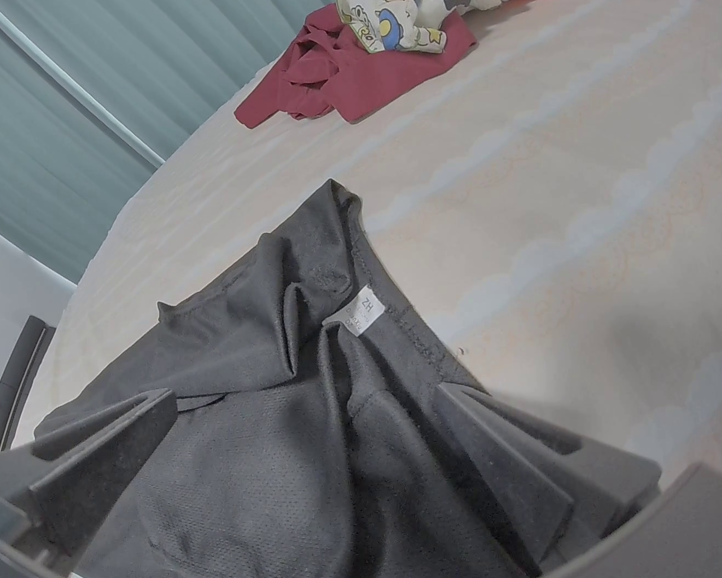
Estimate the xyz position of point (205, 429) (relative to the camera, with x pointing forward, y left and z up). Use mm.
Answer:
(134, 81, -81)

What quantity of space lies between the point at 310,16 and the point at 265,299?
0.45m

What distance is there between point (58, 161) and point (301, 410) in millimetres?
2176

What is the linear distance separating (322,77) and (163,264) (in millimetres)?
310

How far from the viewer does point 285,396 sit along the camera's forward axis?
0.12 metres

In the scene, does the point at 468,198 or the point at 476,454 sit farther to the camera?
the point at 468,198

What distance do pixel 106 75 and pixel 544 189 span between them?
1.86 m

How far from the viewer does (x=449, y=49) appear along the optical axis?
0.20m

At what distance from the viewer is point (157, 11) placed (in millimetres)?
721

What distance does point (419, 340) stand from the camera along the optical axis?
122 mm

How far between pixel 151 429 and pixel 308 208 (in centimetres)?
15.6

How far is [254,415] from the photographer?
126mm

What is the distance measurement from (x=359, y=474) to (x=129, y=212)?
1216 mm

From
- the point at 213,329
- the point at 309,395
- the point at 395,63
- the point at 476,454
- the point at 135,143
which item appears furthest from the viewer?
the point at 135,143

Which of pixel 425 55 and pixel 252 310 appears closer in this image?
pixel 252 310

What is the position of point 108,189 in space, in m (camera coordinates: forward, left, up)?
(1.284, 1.604, 0.610)

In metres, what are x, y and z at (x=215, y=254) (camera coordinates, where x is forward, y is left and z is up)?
(0.251, 0.141, 0.032)

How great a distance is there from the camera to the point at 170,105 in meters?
1.09

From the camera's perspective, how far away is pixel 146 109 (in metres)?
1.05

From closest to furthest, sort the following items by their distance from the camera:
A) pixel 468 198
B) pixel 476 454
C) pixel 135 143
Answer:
pixel 476 454
pixel 468 198
pixel 135 143

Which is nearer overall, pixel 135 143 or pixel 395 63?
pixel 395 63

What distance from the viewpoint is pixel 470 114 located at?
0.17m

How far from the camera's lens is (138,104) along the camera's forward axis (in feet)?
3.33
